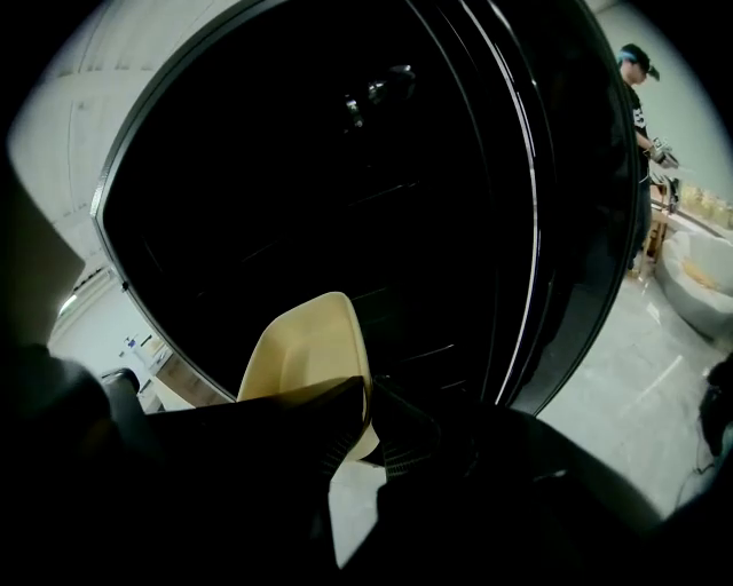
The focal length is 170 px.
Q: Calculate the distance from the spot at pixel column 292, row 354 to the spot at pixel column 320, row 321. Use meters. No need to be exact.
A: Around 0.05 m, point to point.
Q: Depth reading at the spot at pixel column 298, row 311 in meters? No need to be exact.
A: The depth is 0.19 m.
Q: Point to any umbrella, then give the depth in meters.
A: I can't spot any umbrella.
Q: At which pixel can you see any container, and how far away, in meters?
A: column 304, row 349, 0.19 m
